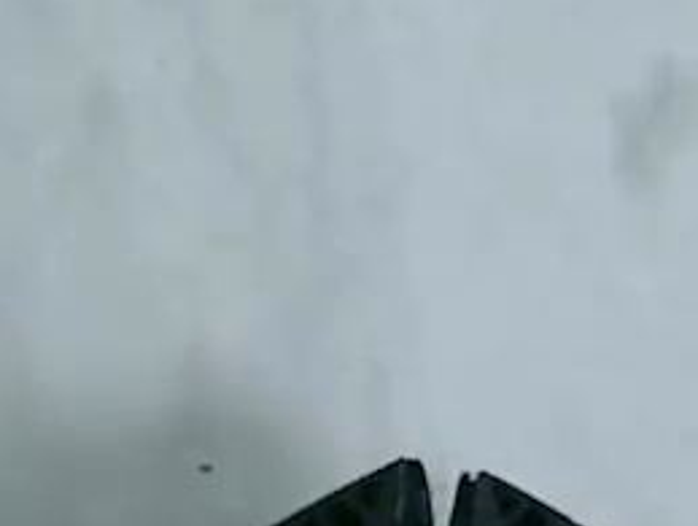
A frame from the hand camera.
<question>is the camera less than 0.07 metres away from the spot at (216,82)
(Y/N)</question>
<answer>N</answer>
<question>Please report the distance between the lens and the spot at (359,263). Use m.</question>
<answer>0.171</answer>
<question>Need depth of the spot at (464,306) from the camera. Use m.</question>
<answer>0.174</answer>
